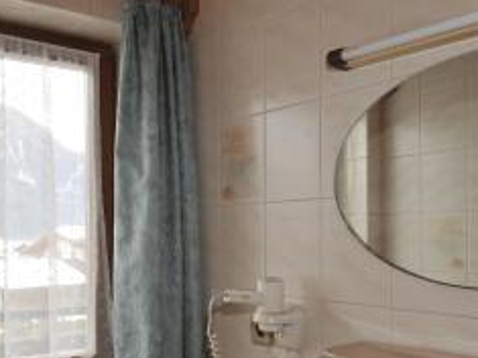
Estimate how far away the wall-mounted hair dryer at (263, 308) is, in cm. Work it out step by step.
Edges: (207, 313), (302, 313)
Physical size: about 26.0 cm
Apparent size = 302 - 207 = 95 px
Focal length: about 560 px
Depth = focal length * physical size / apparent size = 560 * 26.0 / 95 = 153.3 cm
